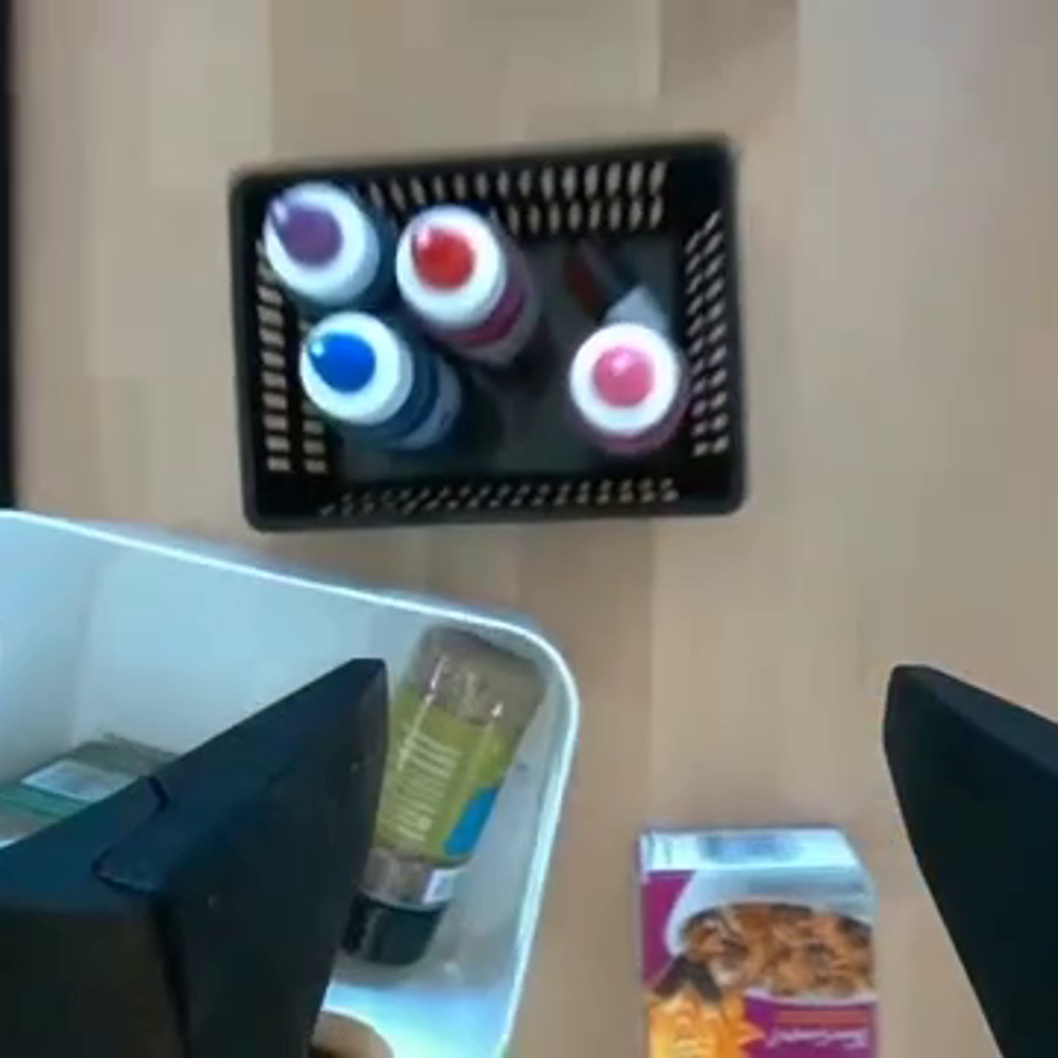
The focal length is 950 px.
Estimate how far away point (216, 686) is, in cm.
35.5
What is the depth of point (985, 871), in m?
0.085
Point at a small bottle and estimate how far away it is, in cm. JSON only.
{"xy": [377, 383], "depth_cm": 25.2}
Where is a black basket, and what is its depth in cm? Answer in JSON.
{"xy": [639, 195], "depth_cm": 30.4}
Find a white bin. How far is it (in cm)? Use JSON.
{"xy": [157, 633], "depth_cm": 35.7}
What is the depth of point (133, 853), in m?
0.063
